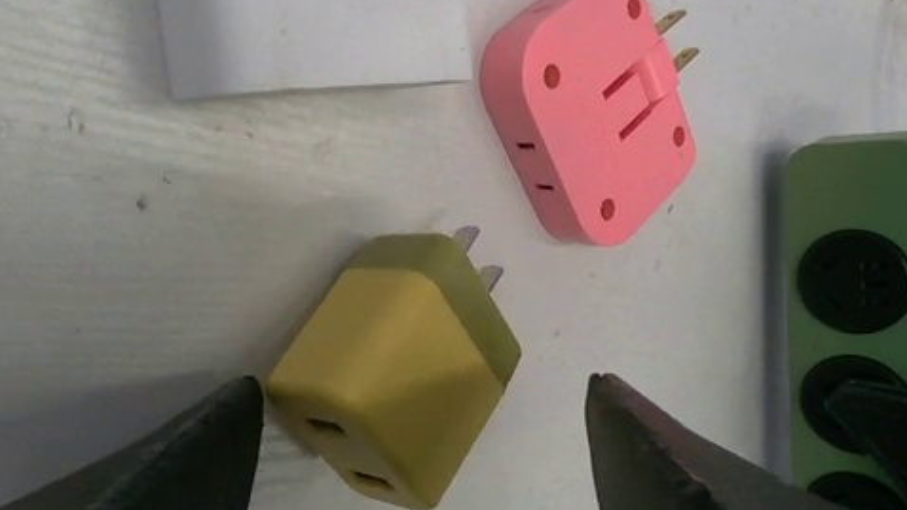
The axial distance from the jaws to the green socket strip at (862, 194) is 10.0 cm.
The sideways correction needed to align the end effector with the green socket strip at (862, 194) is 14.1 cm to the right.
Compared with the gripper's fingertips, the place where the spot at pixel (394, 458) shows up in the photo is lower.
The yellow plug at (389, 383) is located 0.9 cm from the end effector's fingertips.
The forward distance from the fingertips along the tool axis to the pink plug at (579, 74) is 7.7 cm.
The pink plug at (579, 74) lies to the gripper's right.
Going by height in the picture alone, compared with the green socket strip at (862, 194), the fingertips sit lower.
